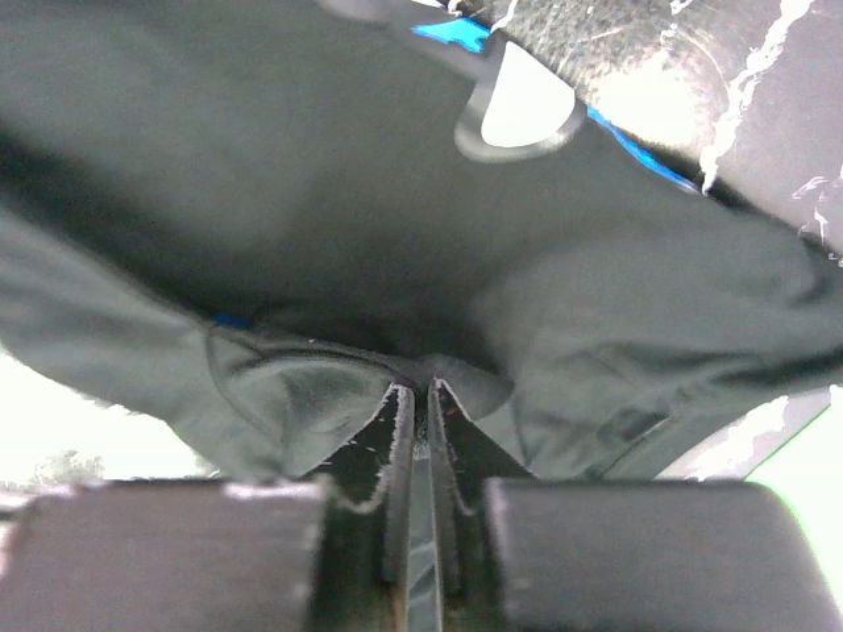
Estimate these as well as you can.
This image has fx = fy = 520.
In order to align with the black t-shirt seen at 395,224, should the arm translate left or right?
left
Checking: how far is the black t-shirt seen at 395,224 from my camera right now? [centimetres]
21.2
